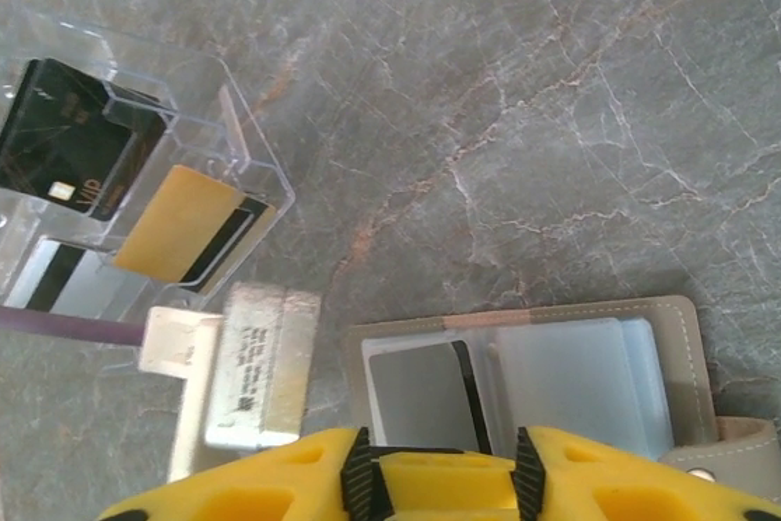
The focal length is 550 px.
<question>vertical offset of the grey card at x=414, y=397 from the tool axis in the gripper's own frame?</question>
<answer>8.9 cm down</answer>
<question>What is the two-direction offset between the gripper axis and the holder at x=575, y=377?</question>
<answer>4.7 cm to the right, 5.3 cm down</answer>
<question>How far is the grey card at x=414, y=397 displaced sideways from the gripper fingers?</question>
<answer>1.2 cm to the left</answer>
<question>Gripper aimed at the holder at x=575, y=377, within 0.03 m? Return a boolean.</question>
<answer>False</answer>
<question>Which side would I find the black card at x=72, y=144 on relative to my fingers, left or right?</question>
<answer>Left</answer>
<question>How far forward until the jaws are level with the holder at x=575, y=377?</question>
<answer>8.4 cm</answer>
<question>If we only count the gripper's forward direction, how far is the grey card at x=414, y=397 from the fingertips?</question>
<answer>11.4 cm</answer>
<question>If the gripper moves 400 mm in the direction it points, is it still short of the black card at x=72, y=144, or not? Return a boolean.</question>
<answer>False</answer>
